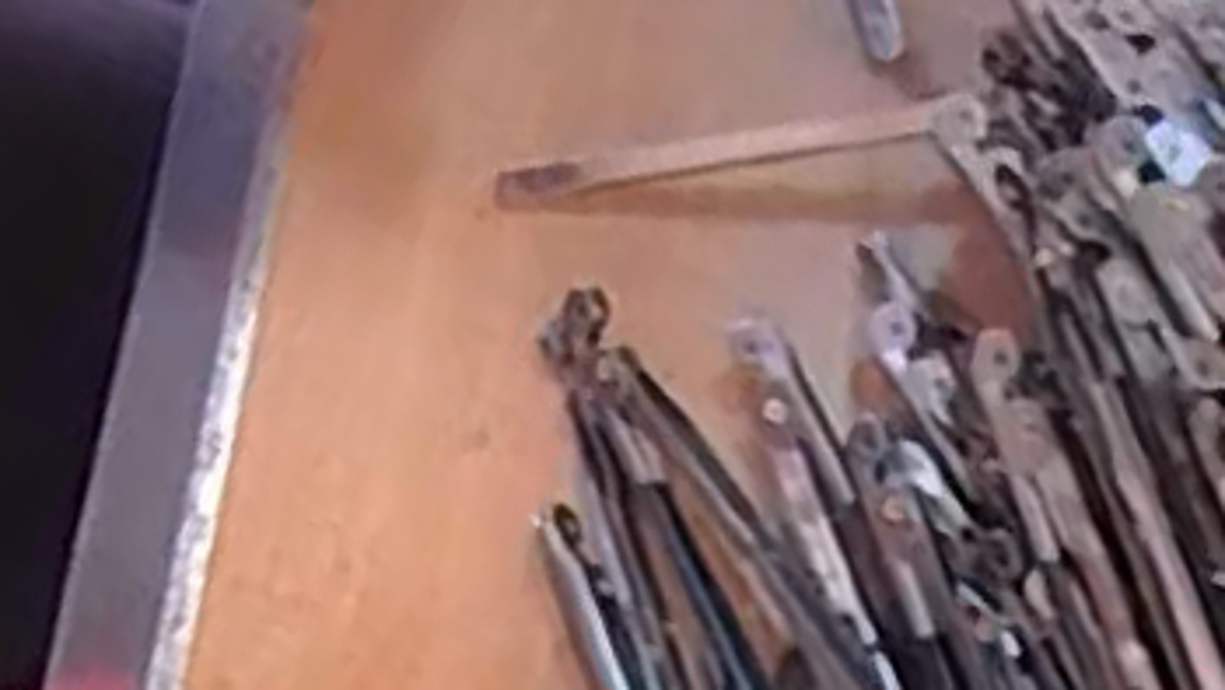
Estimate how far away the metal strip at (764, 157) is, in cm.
28.1
